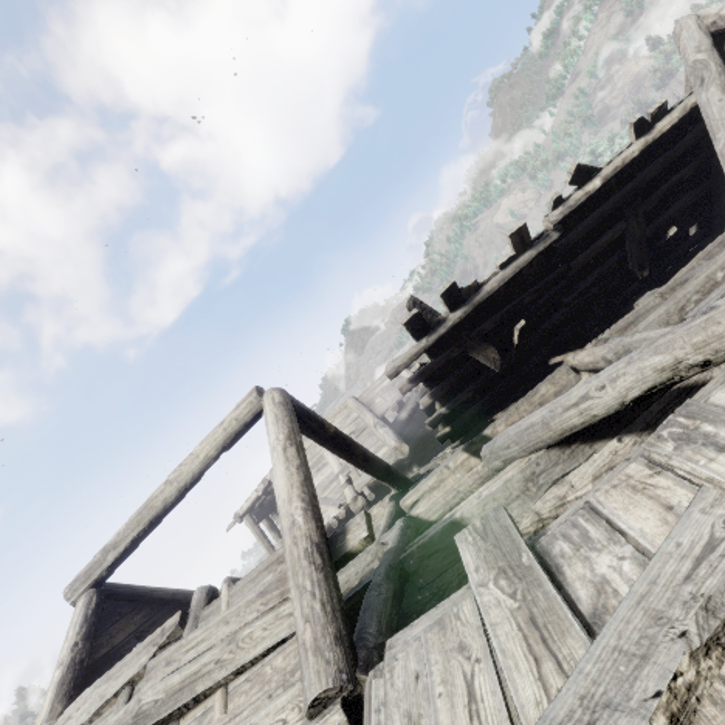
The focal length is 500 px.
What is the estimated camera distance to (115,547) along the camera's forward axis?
8.76 meters

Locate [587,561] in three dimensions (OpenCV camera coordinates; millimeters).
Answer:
(1355, 1185, 3059)

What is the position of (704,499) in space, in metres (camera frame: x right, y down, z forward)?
(1.81, 0.72, 2.68)

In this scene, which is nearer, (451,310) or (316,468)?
(451,310)

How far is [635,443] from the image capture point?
18.7 ft

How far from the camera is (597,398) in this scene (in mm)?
4848

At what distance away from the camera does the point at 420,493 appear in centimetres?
1002

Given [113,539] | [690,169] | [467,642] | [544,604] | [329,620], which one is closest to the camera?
[544,604]

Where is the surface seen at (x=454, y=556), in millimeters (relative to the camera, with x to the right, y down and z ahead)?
(1083, 2258, 5968)

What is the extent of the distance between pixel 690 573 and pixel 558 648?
0.74 m

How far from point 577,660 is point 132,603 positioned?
9.23 meters

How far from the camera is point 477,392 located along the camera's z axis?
11.1 m

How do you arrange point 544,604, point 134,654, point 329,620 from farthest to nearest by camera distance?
point 134,654 → point 329,620 → point 544,604

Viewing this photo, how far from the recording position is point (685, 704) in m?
1.98

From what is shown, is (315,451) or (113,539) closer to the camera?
(113,539)

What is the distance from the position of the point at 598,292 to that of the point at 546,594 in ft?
29.5

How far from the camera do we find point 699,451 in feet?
9.58

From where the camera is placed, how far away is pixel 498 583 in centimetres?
336

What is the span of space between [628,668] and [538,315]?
29.0ft

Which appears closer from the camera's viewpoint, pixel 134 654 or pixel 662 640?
pixel 662 640

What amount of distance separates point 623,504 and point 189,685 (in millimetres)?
4316

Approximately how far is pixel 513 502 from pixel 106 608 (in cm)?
738

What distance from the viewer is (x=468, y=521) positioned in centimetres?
598
